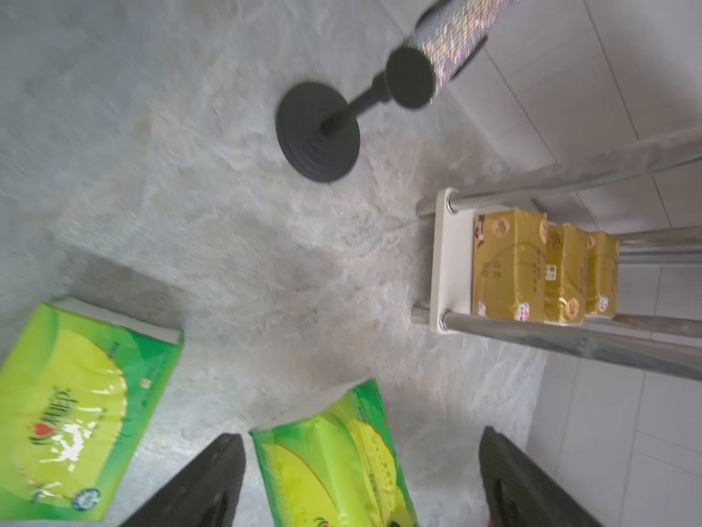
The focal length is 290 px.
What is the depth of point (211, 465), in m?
0.076
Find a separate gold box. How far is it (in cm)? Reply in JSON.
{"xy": [511, 235], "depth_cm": 40.4}
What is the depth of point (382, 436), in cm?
21.2
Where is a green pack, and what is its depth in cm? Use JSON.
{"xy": [327, 465], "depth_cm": 17.0}
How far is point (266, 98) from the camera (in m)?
0.333
